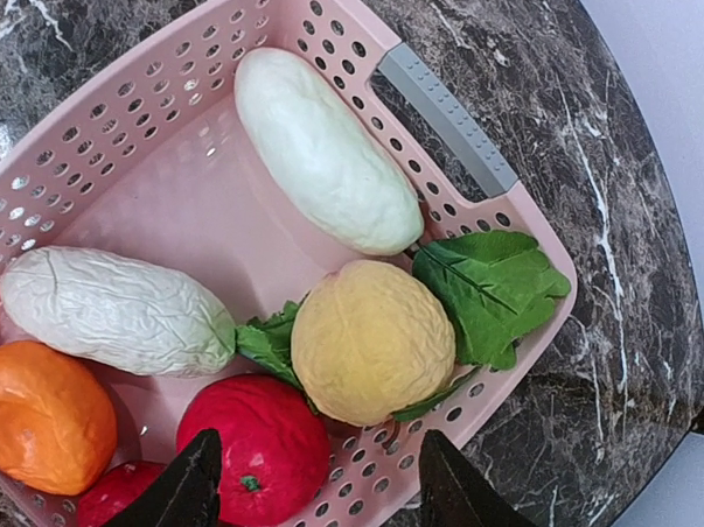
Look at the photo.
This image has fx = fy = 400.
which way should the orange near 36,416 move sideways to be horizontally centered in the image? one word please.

right

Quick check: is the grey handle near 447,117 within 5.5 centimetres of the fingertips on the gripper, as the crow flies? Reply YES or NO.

NO.

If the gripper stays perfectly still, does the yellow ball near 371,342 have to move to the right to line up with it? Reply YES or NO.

NO.

